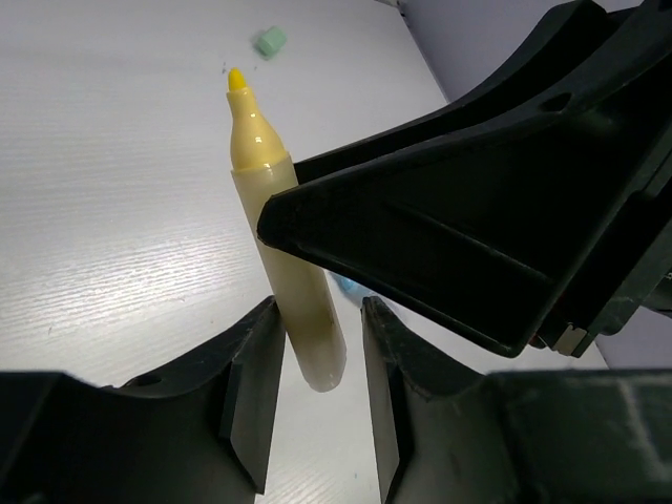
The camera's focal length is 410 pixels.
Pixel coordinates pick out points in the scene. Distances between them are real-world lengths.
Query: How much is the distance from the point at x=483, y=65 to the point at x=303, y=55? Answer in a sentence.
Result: It comes to 0.389 metres.
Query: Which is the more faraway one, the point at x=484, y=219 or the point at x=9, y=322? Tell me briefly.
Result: The point at x=9, y=322.
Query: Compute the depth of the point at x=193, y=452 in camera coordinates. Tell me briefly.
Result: Estimated at 0.061 metres.
